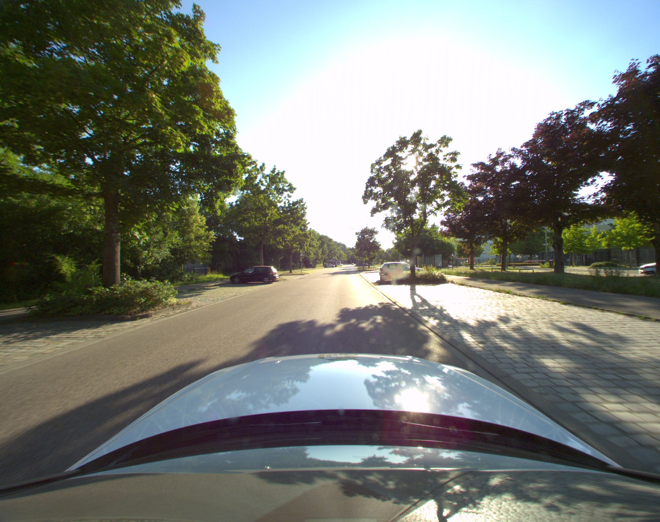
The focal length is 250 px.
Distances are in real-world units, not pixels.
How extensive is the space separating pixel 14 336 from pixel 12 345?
40.7 inches

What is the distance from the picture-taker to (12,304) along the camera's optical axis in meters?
10.9

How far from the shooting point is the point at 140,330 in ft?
21.2

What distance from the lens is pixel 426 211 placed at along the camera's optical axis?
59.2 ft

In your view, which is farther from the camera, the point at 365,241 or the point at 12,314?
the point at 365,241

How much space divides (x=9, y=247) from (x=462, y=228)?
3748cm

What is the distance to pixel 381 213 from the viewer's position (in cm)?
2029

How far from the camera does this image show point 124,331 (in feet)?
21.1

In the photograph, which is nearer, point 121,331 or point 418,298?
point 121,331

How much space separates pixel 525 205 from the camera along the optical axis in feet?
69.3

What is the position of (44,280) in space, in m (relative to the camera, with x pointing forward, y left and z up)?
(12.18, 14.29, -1.01)

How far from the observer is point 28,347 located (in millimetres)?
5269

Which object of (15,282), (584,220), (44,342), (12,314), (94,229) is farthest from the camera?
(584,220)

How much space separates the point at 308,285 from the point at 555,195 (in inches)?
784

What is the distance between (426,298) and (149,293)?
399 inches

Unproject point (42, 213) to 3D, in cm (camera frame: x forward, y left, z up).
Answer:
(1150, 1361, 212)

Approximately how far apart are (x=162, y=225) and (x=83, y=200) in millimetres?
2381

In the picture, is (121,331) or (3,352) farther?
(121,331)

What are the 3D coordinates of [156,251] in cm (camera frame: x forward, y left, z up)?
(1811, 1306, 59)

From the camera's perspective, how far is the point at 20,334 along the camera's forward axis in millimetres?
6164

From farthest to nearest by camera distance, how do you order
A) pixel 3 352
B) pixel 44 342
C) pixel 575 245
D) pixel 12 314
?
1. pixel 575 245
2. pixel 12 314
3. pixel 44 342
4. pixel 3 352

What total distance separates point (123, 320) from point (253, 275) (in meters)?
13.9

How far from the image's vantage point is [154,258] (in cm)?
1830
